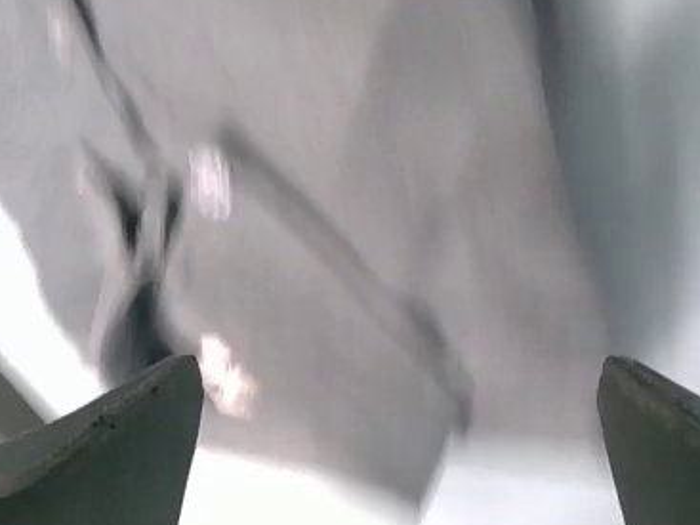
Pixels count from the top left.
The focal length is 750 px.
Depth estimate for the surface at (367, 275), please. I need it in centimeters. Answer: It's roughly 21.6 centimeters from the lens.
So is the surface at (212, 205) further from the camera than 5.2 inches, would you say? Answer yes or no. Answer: Yes
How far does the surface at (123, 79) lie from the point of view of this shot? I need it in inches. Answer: The camera is 9.3 inches from the surface at (123, 79).
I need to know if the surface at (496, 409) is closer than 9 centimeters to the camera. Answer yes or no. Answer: No
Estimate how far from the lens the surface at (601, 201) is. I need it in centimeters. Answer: Roughly 18.1 centimeters.
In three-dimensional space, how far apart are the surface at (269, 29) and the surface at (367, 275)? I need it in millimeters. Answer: Approximately 71 millimeters.
